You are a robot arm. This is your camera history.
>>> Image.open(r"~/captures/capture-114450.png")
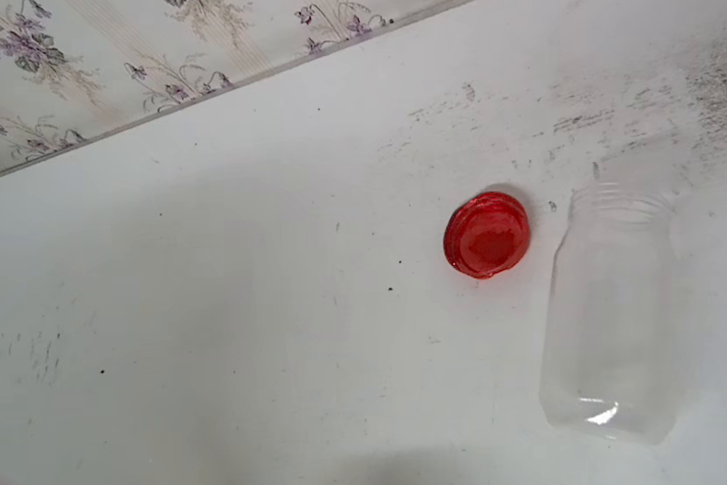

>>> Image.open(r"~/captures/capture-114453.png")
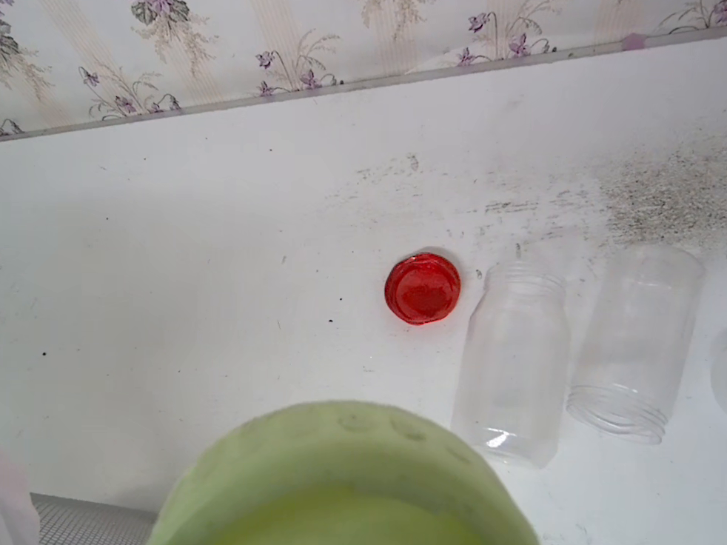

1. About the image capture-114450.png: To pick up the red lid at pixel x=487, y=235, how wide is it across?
approx. 6.7 centimeters
